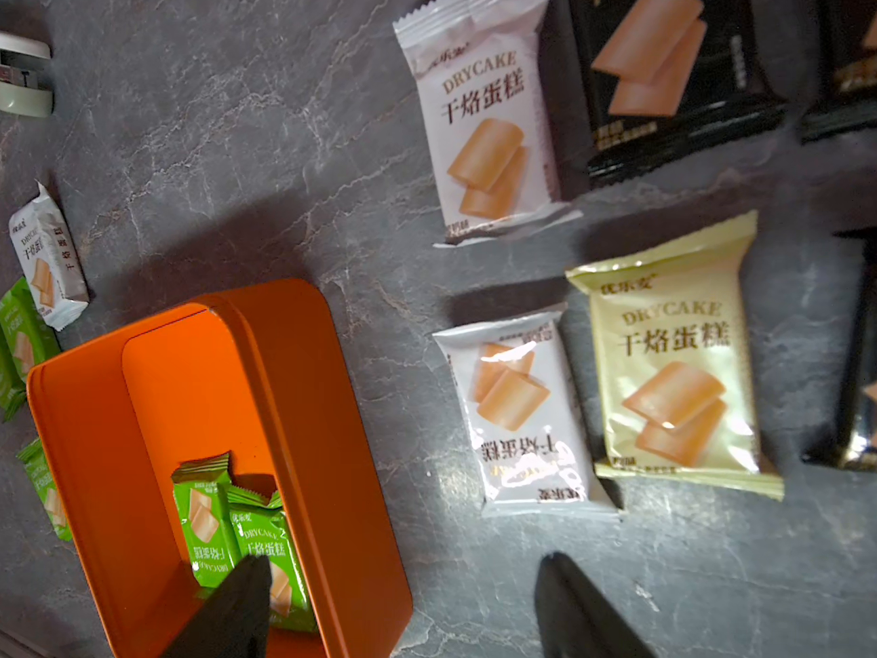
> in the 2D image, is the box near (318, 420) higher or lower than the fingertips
higher
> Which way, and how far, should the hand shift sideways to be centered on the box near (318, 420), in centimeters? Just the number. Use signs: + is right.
-3.6
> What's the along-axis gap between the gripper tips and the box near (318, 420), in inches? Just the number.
4.0
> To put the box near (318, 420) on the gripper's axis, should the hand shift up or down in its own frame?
down
